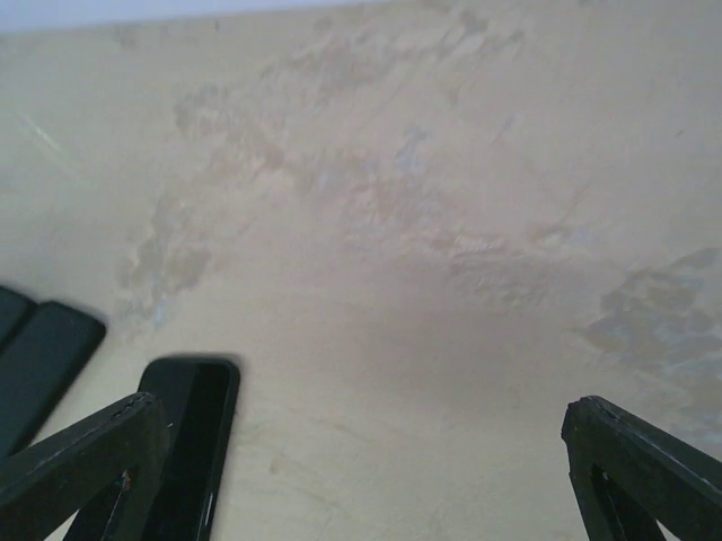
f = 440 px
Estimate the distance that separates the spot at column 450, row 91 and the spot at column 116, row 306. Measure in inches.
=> Around 14.5 inches.
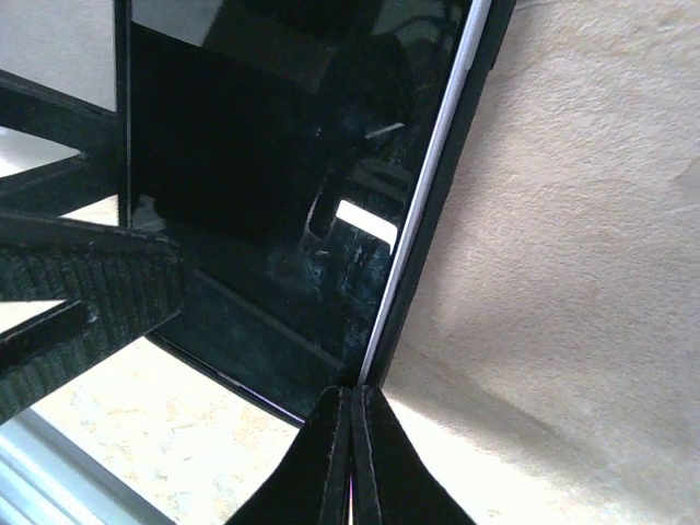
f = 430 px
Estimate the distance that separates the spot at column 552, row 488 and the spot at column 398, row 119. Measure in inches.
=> Around 3.4 inches.
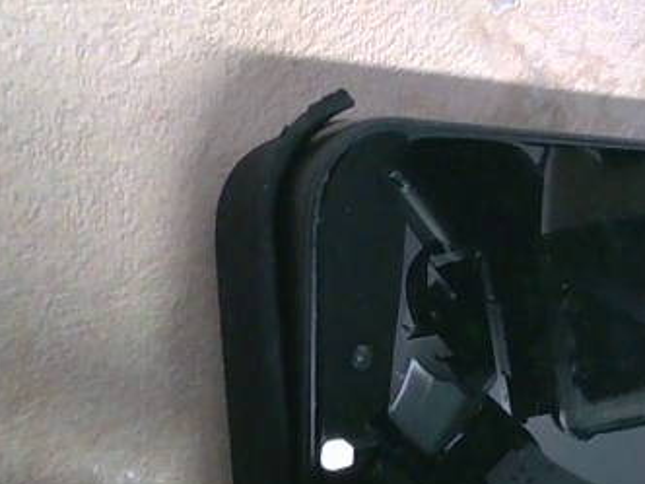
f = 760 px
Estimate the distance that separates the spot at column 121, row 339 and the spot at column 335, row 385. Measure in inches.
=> Around 1.0 inches.
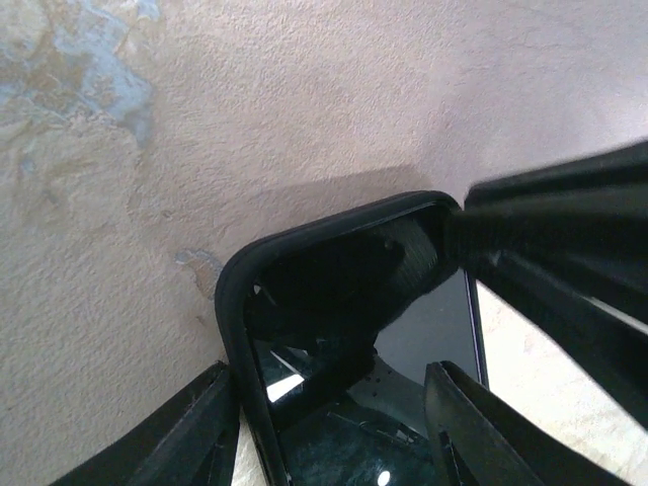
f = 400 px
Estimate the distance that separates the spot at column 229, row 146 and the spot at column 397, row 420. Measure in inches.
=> Around 3.5 inches.
